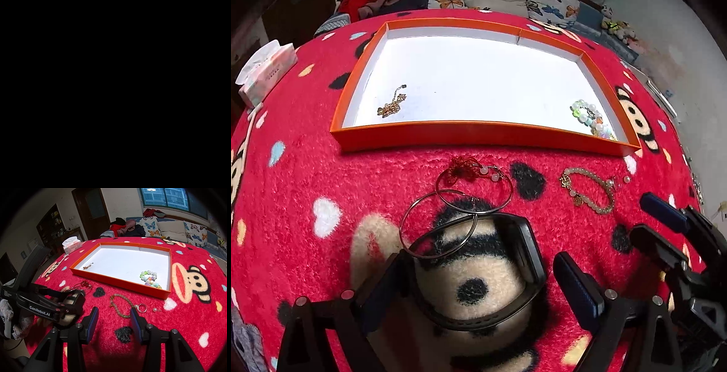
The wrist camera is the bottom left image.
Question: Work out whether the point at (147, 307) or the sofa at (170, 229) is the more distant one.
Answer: the sofa at (170, 229)

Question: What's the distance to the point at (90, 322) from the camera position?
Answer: 8.5 centimetres

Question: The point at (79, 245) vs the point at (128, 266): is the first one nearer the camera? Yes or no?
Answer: no

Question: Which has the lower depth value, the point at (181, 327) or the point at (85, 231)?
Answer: the point at (181, 327)

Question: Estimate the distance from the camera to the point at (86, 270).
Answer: 28.4 centimetres

